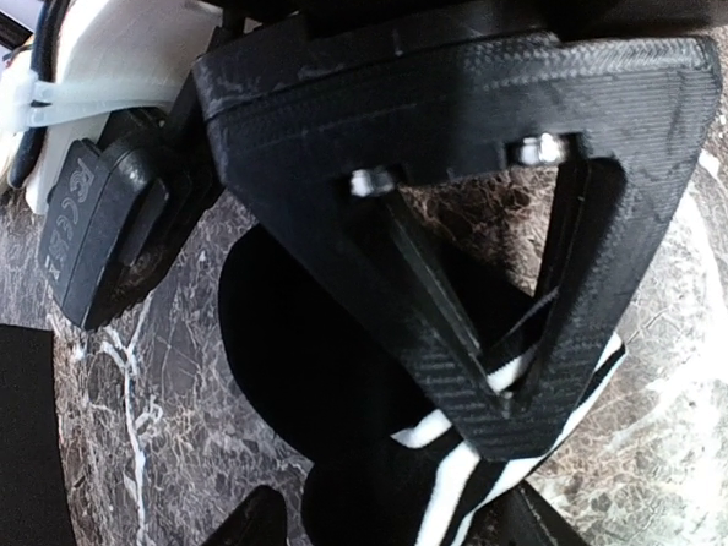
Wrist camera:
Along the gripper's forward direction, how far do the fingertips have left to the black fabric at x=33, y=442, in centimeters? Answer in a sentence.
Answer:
Only counting the approach direction, the black fabric at x=33, y=442 is forward of the fingertip plane by 4.5 cm.
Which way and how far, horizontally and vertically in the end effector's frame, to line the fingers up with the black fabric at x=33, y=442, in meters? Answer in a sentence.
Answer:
The sideways and vertical offset from the gripper's axis to the black fabric at x=33, y=442 is 0.185 m left and 0.054 m down.
